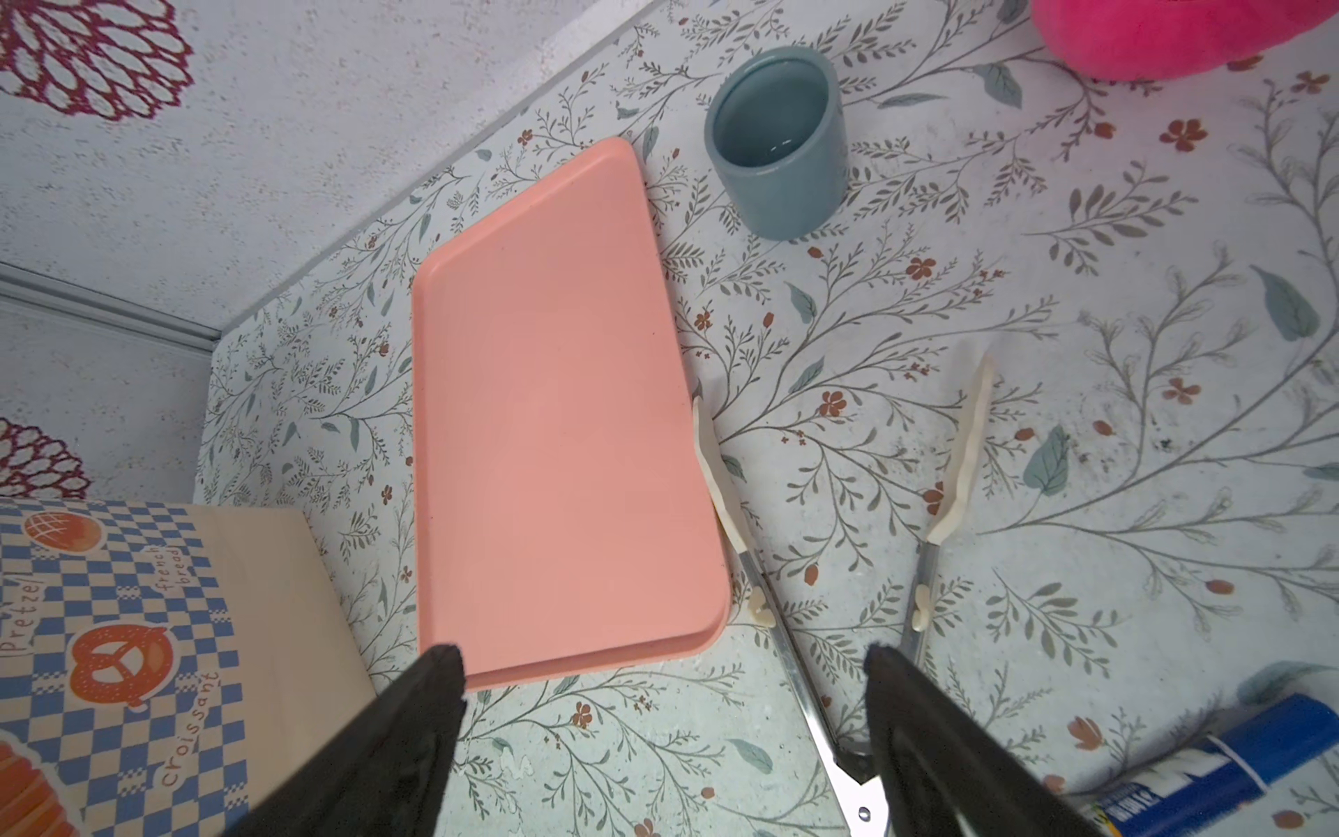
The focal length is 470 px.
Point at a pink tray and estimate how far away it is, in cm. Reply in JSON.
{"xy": [574, 577], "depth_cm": 33.5}
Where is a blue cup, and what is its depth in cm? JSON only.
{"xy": [774, 117], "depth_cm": 29.5}
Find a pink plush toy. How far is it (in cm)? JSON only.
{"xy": [1118, 39], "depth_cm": 21.8}
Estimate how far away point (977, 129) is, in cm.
28.0
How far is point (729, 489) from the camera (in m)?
0.292
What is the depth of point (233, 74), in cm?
44.9
